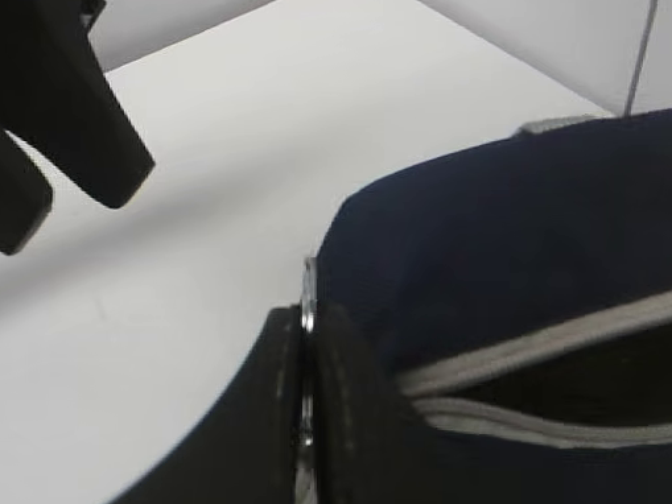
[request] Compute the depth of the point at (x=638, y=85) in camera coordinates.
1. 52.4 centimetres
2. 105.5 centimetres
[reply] 1
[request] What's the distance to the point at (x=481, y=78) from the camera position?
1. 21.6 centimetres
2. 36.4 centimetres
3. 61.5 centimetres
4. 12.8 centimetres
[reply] 3
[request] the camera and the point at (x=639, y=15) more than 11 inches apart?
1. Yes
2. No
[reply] 1
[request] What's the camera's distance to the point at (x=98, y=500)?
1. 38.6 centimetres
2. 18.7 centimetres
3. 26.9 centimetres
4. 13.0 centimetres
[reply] 1
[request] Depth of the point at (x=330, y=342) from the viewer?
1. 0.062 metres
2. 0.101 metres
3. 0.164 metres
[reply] 2
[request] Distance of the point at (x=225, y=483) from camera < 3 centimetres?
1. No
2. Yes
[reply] 1
